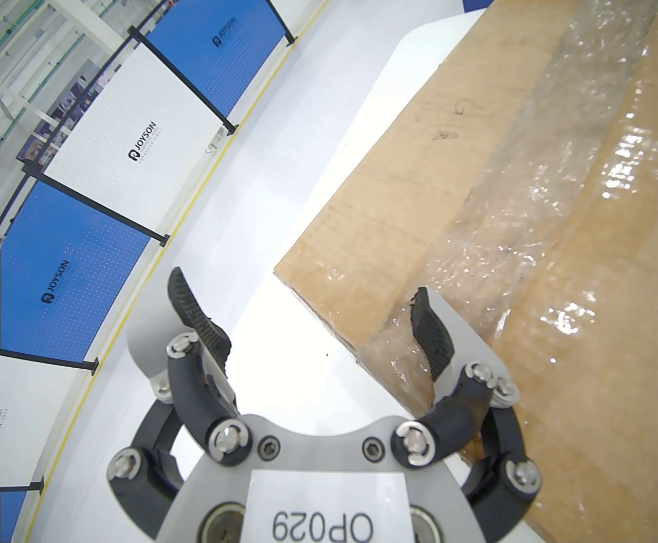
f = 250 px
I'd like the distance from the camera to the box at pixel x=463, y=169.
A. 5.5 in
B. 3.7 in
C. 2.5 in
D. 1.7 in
A.
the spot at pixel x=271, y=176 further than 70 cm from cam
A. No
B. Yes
B.
